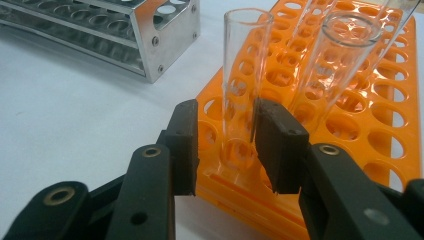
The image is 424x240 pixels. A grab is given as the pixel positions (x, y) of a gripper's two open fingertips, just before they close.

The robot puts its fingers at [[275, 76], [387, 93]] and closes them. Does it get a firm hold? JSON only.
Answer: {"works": true}

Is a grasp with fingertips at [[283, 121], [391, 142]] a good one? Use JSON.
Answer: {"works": false, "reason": "misses"}

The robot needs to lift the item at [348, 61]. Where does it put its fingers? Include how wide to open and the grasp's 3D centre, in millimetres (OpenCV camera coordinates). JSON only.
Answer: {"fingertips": [[286, 74], [374, 88]], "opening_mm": 52, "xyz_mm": [72, -24, 132]}

